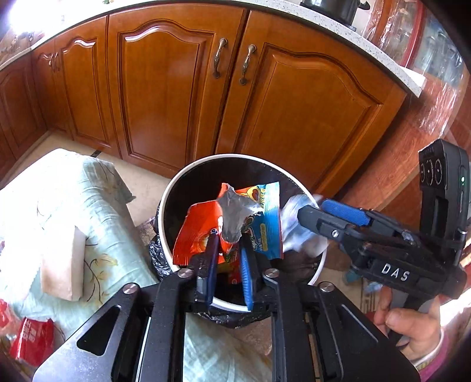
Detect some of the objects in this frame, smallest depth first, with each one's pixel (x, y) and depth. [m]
- black trash bag: [162, 269]; 0.172 m
- trash can: [200, 180]; 0.245 m
- wooden cabinet: [300, 100]; 0.390 m
- wooden cabinet: [170, 65]; 0.401 m

